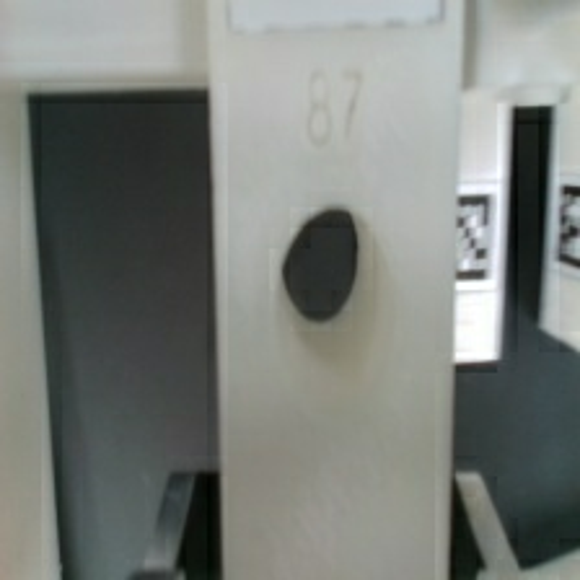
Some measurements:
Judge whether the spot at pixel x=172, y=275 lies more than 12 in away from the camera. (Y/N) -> N
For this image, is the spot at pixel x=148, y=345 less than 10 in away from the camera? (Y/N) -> Y
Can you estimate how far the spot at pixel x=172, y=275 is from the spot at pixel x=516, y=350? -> 6.7 in
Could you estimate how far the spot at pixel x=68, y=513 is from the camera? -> 8.4 in
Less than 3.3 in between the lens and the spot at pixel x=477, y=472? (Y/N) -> N
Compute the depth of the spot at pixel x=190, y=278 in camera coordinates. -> 7.7 in
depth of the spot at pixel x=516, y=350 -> 8.0 in
